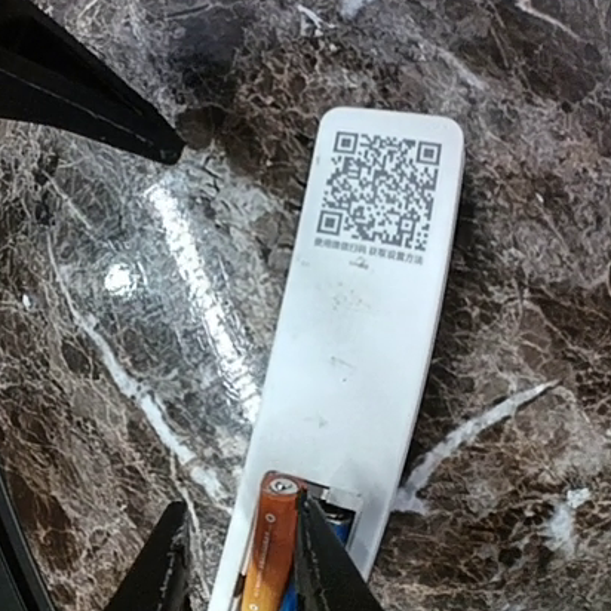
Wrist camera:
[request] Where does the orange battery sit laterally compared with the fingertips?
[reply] Right 0.7 centimetres
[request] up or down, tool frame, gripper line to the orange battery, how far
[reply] Down 0.9 centimetres
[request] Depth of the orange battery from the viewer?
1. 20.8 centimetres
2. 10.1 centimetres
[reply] 2.
